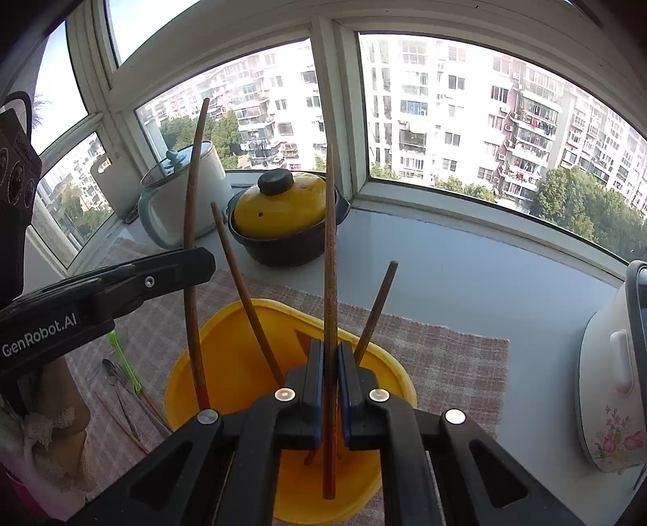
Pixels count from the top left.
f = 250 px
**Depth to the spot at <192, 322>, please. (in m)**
0.118 metres

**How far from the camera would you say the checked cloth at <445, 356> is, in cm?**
25.3 centimetres

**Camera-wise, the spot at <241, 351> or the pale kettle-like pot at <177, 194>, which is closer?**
The spot at <241, 351>

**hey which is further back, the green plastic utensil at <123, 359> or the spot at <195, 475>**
The green plastic utensil at <123, 359>

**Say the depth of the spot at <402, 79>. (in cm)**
26.7 centimetres

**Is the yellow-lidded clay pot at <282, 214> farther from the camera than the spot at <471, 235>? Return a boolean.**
False

